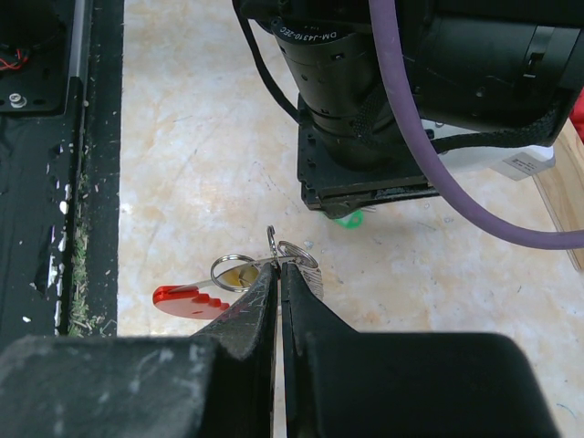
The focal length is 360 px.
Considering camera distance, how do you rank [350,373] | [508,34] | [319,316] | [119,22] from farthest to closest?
[119,22], [508,34], [319,316], [350,373]

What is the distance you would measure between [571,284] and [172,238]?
0.383 m

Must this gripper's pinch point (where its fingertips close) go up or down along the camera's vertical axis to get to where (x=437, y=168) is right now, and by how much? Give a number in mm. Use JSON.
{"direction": "up", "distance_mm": 39}

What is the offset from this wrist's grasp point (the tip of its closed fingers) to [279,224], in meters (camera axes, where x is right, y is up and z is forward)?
(-0.008, 0.018, 0.181)

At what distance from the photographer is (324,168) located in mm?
237

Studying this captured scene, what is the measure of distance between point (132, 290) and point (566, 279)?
403 mm

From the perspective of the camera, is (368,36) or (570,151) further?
(570,151)

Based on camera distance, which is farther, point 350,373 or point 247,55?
point 247,55

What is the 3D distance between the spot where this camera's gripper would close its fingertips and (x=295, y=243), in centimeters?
17.6

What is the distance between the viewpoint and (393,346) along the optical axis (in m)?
0.034

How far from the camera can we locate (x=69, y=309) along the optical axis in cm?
28.8

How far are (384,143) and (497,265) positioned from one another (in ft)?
0.777

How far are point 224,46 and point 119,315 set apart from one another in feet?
0.997

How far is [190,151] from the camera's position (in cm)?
34.7

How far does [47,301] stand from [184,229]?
0.389ft

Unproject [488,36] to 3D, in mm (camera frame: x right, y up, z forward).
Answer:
(65, 62, 117)

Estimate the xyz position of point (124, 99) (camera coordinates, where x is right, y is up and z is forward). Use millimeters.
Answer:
(-170, 125, 360)

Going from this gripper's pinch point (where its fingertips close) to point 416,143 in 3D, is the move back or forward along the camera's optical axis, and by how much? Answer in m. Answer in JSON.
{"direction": "back", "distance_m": 0.025}

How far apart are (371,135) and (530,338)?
26.9cm

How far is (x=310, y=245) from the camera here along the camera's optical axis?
1.070 ft

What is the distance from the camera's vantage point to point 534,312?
33.0 centimetres

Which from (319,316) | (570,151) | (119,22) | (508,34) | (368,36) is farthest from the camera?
(119,22)

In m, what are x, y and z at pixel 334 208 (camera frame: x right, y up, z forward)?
(0.035, 0.011, 0.299)

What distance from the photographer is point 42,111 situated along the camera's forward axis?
0.333 m

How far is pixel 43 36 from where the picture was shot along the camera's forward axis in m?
0.350

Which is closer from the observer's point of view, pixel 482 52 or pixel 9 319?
pixel 482 52

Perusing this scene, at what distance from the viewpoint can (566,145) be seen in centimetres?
34.8
